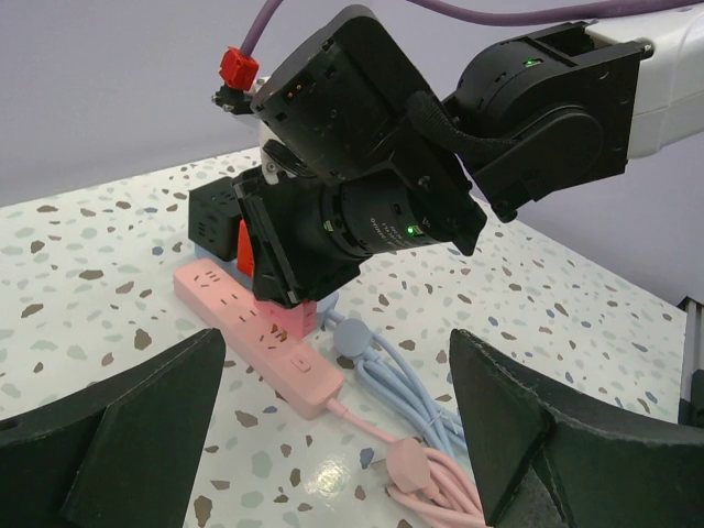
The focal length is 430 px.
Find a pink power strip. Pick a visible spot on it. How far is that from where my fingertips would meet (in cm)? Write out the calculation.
Where the fingertips would meet: at (335, 338), depth ~ 14.8 cm
Pink power strip: at (284, 360), depth ~ 37.2 cm
Forward = object depth - fingertip depth = 37.2 - 14.8 = 22.4 cm
Right of the fingertips ~ -5.7 cm
Down from the fingertips ~ 5.6 cm
Straight-line distance = sqrt(forward**2 + right**2 + down**2) = sqrt(22.4**2 + (-5.7)**2 + 5.6**2) = 23.8 cm
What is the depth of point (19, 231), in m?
0.448
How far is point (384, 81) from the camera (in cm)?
18.7
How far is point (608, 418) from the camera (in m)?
0.074
